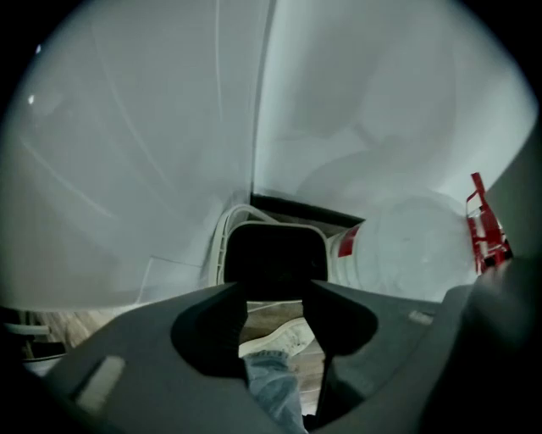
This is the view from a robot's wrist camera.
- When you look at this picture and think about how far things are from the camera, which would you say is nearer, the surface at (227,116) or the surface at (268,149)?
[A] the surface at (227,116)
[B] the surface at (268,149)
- [A]
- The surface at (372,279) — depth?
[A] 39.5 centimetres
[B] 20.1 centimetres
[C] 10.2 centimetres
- [B]
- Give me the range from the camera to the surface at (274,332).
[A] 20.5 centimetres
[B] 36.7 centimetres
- [B]
